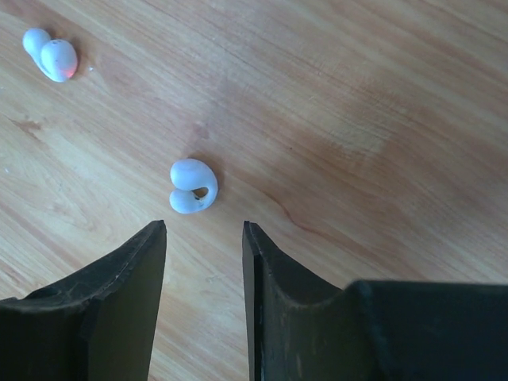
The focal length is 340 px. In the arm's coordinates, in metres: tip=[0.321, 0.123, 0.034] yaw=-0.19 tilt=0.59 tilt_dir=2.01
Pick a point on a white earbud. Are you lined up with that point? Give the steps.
White earbud: at (192, 175)
Spot straight below the gripper: (218, 207)
Error right in the image ≈ -0.008 m
Error up in the image ≈ 0.020 m
Image right, in the arm's axes = (cos(yaw), sin(yaw)) = (cos(-0.19), sin(-0.19)) = (0.982, -0.189)
Image up, in the arm's axes = (-sin(yaw), cos(yaw)) = (0.189, 0.982)
Move = error right × image right + error up × image up = -0.008 × (0.982, -0.189) + 0.020 × (0.189, 0.982) = (-0.004, 0.021) m
Target = tip + move = (0.321, 0.123) + (-0.004, 0.021) = (0.317, 0.144) m
Distance to move = √((-0.004)² + 0.021²) = 0.021 m
Lined up (within 0.02 m)? 0.021 ≥ 0.02, so no
